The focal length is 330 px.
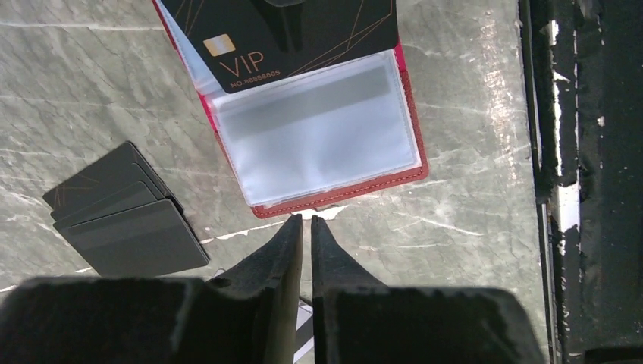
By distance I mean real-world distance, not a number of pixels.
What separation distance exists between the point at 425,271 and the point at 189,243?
15.5 centimetres

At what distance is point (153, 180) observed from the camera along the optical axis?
201mm

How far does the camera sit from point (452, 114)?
0.164 meters

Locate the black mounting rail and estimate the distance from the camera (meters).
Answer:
(584, 182), 0.170 meters

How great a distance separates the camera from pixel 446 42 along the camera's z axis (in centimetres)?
15.0

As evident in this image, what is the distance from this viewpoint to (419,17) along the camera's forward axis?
14.6 cm

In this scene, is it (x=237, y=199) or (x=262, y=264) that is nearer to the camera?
(x=262, y=264)

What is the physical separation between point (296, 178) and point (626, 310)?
220 mm

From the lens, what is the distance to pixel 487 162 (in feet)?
0.566

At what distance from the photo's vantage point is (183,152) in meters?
0.190

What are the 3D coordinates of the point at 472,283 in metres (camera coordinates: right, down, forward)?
(0.097, 0.063, 0.208)

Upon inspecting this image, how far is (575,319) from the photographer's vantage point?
21.0cm

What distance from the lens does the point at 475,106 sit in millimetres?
161

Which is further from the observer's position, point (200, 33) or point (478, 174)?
point (478, 174)

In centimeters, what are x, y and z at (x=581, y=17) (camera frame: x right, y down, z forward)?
(11.2, -7.1, 13.9)

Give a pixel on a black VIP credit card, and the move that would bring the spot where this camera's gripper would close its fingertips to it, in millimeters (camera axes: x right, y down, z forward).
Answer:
[334,38], offset (12, -79, -11)

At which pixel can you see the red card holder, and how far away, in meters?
(343, 192), 0.185 meters

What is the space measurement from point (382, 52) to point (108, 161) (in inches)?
6.76

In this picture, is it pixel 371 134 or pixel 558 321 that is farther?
pixel 558 321

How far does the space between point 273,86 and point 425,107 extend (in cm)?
7.6
